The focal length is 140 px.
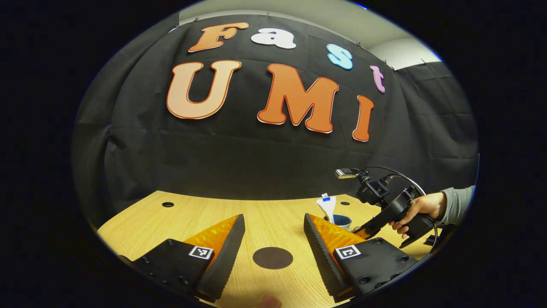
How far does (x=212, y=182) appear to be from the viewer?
561mm

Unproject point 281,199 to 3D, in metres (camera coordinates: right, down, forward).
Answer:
(0.043, 0.252, 0.685)

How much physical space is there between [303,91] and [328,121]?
20.8 cm

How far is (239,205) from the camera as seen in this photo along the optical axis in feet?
1.870

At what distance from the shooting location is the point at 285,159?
0.623 metres

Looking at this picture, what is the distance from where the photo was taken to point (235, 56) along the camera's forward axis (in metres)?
0.434

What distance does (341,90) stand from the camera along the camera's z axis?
0.606 meters

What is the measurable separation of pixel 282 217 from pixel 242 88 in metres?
0.623

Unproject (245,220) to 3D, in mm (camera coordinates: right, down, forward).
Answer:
(-104, 267, 460)

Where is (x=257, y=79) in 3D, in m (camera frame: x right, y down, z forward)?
(-0.068, -0.376, 0.488)

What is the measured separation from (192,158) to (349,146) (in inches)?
32.03

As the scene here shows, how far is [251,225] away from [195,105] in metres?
0.560

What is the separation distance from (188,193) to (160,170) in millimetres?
189

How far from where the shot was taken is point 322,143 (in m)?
0.653

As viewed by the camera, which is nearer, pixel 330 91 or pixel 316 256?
pixel 316 256

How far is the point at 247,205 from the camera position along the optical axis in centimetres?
59.1

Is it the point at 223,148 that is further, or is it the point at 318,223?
the point at 223,148

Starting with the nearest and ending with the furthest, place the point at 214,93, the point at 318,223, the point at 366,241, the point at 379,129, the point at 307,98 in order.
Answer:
1. the point at 366,241
2. the point at 318,223
3. the point at 214,93
4. the point at 307,98
5. the point at 379,129

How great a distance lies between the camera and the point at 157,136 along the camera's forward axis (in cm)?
43.6

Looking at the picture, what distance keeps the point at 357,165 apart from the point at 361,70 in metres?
0.768

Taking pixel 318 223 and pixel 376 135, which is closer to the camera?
pixel 318 223

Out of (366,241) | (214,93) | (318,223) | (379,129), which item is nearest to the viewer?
(366,241)

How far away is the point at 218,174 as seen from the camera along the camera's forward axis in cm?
55.9
